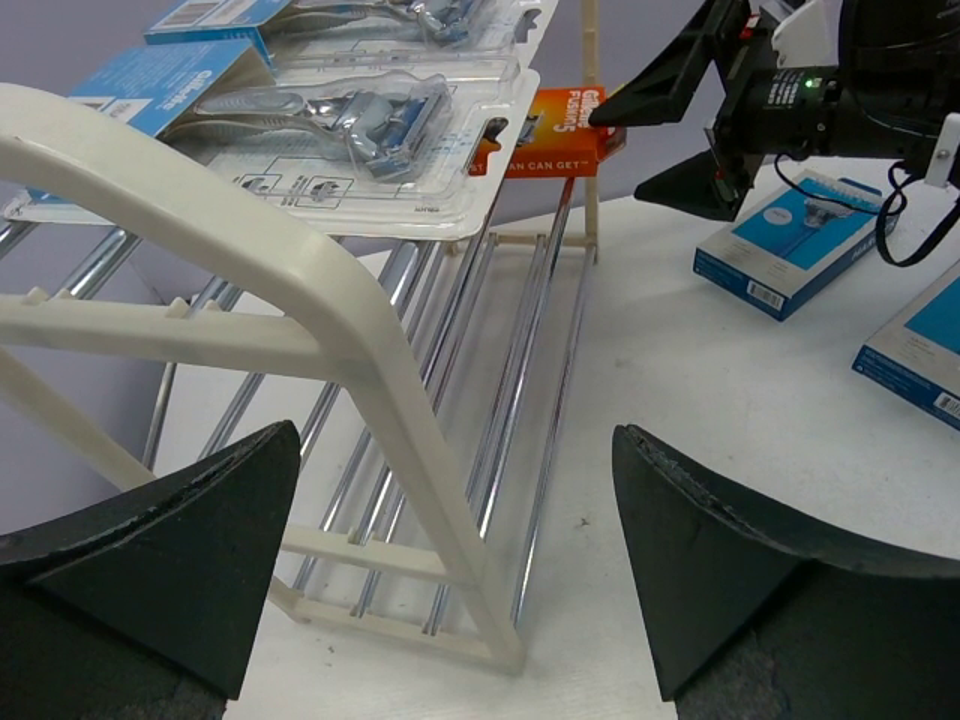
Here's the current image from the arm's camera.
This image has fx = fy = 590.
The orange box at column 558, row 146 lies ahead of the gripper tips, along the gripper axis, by 0.331 m.
